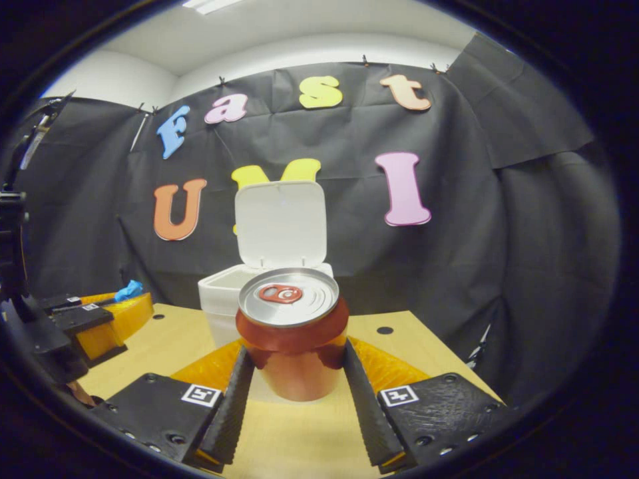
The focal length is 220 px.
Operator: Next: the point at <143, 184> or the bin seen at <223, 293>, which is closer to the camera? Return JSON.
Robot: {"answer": "bin seen at <223, 293>"}
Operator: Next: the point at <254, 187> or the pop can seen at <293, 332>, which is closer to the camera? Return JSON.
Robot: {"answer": "pop can seen at <293, 332>"}
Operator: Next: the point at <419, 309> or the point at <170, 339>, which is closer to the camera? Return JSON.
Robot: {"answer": "point at <170, 339>"}
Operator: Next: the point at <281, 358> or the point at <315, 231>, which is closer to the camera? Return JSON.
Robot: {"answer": "point at <281, 358>"}
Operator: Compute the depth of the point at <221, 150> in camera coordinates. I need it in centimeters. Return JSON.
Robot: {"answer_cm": 77.9}
